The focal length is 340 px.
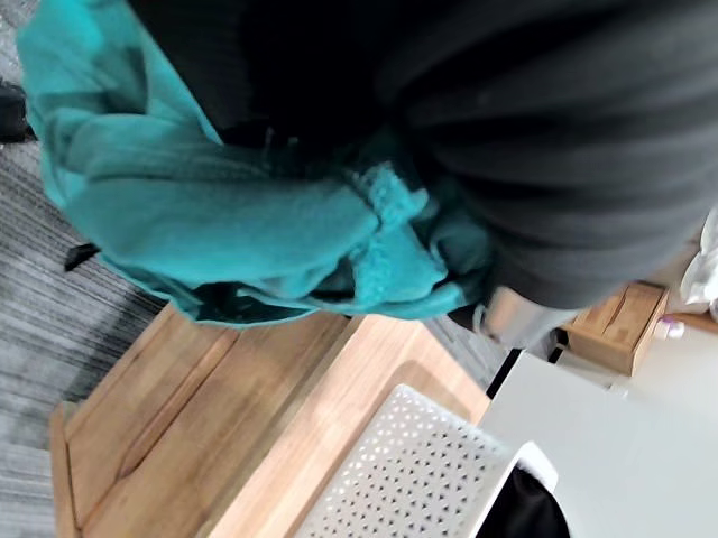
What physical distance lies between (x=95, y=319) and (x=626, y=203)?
0.862 m

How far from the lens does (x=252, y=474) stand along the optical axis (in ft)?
1.051

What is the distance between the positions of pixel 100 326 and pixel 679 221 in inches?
34.32

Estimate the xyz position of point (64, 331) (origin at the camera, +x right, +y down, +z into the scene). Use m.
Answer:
(-0.584, 0.099, 0.652)

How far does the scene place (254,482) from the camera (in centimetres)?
32.1

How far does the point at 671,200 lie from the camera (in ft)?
0.203

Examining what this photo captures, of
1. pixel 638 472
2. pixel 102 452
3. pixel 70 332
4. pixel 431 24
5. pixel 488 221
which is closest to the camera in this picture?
pixel 431 24

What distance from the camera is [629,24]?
0.044m

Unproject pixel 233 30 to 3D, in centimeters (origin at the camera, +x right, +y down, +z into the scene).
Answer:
(-3.2, -6.0, 8.2)

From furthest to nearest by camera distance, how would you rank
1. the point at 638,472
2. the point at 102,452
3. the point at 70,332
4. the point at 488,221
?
the point at 638,472 → the point at 70,332 → the point at 102,452 → the point at 488,221

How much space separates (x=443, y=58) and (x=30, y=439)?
959 millimetres

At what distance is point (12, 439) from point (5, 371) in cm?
14.2

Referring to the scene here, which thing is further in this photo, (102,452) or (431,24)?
(102,452)

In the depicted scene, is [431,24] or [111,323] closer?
[431,24]

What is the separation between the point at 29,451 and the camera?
0.654 m

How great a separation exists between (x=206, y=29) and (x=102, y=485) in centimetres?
55.8

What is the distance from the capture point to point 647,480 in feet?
4.391

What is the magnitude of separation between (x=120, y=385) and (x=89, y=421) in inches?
2.71

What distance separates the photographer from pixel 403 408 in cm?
40.5

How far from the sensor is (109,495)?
16.20 inches

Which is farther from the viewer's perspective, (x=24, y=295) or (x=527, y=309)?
(x=24, y=295)

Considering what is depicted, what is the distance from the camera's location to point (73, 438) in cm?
52.7

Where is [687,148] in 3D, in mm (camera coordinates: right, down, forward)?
(51, -21, 55)
